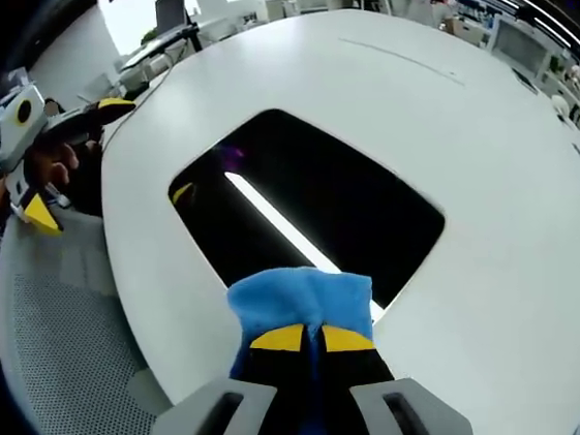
> Is it more than 7 centimeters from the camera to the blue cloth seen at 302,299?
Yes
> Compared with the spot at 414,142, is the spot at 179,72 farther from the camera?
Yes
> Check which of the spot at 475,334 and the spot at 122,224 is farther from the camera.
spot at 122,224
> Are the camera and the spot at 223,277 separated by more than 25 centimeters?
No
> What's the length of the vector from the blue cloth seen at 302,299 to the spot at 122,224? Answer in cm. Roughly is fine. Leave out the unit.
24
> What's the depth to the spot at 141,297? Answer in cm. Roughly is fine. Leave out the unit.
16
> how about the spot at 221,143, is it farther than 9 centimeters from the camera
Yes
